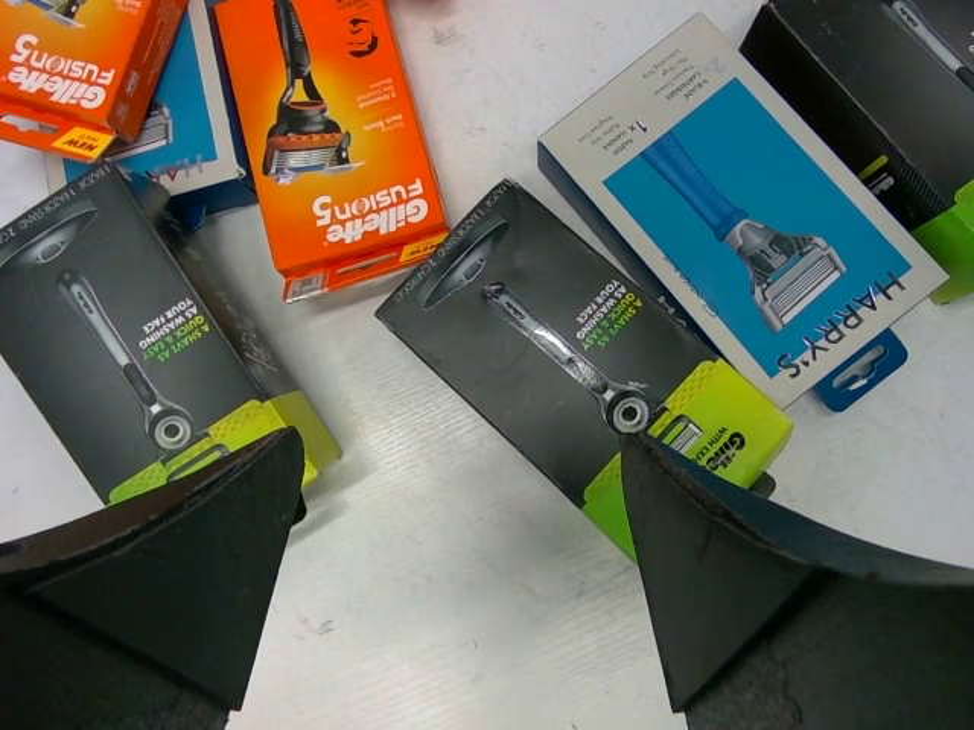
1. Which side of the orange pack @ [332, 133] is the midpoint between the orange pack @ [332, 133] and the black-and-lime pack @ [563, 353], left or right?
Right
2. Coming at the orange pack @ [332, 133] from the side opposite the black-and-lime pack @ [563, 353]: is that the right or left in the camera image?
Left
